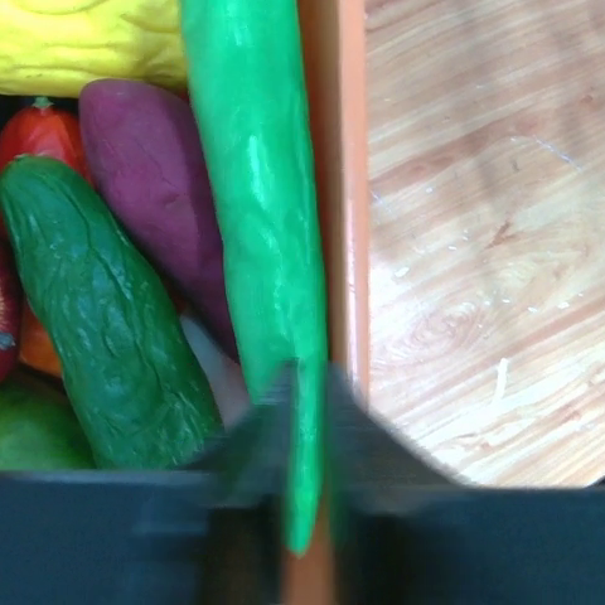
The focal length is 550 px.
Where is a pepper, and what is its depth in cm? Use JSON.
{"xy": [240, 32], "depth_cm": 13.0}
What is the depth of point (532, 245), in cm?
37.0
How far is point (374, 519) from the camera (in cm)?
4.2
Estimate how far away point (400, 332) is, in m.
0.35
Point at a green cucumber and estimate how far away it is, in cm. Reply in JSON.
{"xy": [139, 393], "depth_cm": 16.7}
